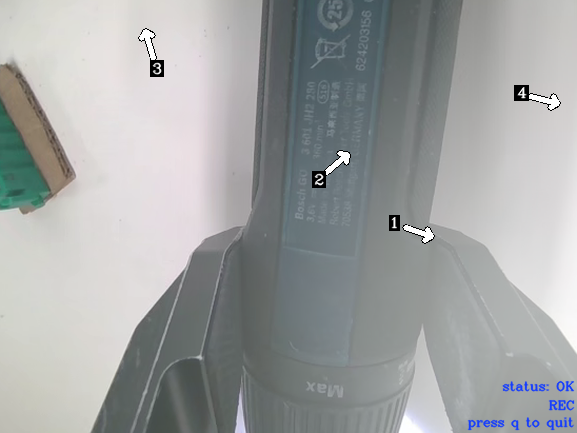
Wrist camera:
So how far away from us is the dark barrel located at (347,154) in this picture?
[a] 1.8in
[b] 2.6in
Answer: [b] 2.6in
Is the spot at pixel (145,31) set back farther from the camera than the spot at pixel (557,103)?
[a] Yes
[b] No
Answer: [a] Yes
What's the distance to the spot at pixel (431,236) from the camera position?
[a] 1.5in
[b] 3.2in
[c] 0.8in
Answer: [b] 3.2in
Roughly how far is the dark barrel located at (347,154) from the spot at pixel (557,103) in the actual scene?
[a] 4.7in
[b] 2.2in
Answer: [b] 2.2in
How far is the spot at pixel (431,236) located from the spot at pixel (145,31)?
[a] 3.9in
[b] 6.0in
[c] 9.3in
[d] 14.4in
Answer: [a] 3.9in
